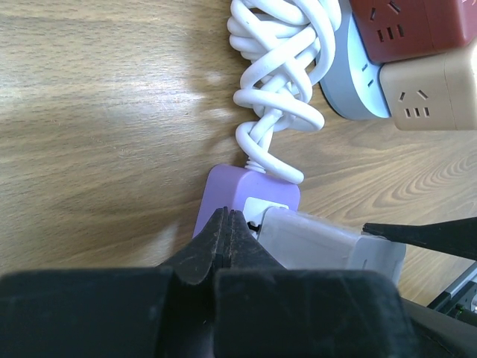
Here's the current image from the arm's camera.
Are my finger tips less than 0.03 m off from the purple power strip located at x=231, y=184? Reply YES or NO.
YES.
